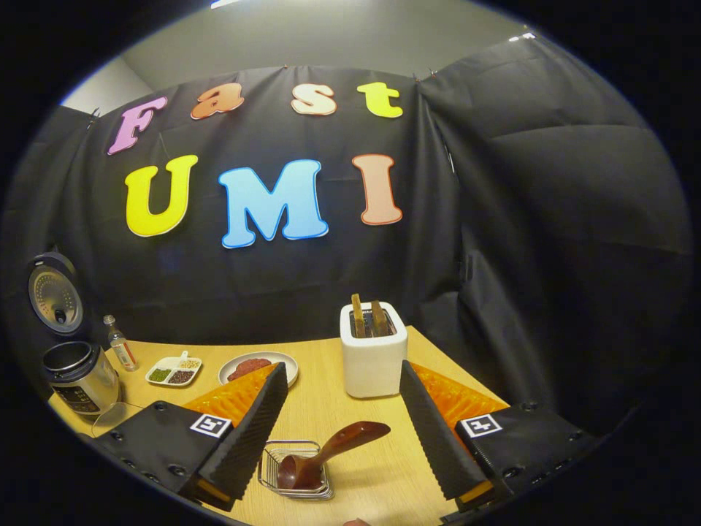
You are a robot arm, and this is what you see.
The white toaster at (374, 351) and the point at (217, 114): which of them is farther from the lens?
The point at (217, 114).
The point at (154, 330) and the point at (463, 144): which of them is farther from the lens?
The point at (463, 144).
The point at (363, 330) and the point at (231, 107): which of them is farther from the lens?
The point at (231, 107).
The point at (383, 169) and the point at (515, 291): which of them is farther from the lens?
The point at (383, 169).
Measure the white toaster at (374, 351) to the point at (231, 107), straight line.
About 1.116 metres.
